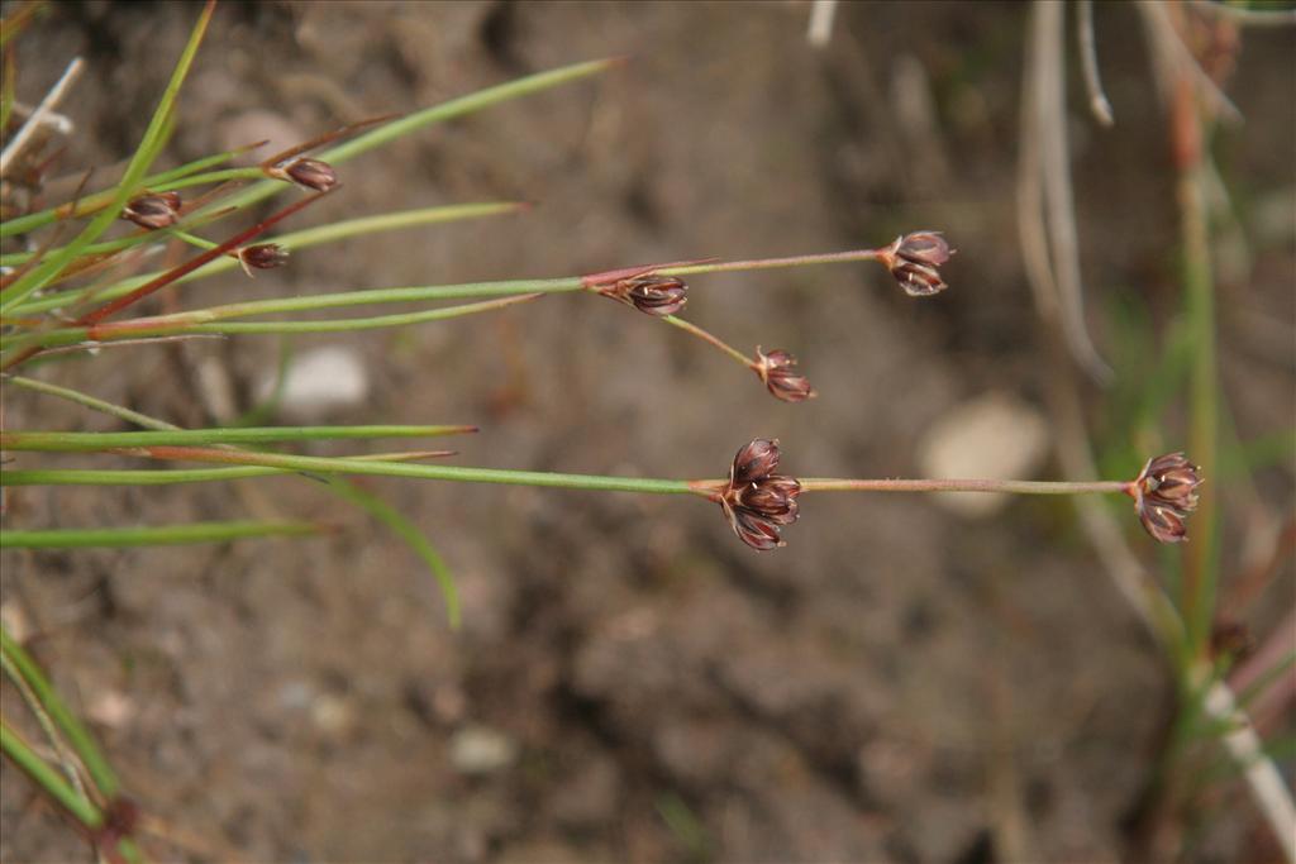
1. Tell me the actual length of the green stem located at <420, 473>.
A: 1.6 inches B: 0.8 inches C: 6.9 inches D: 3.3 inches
A
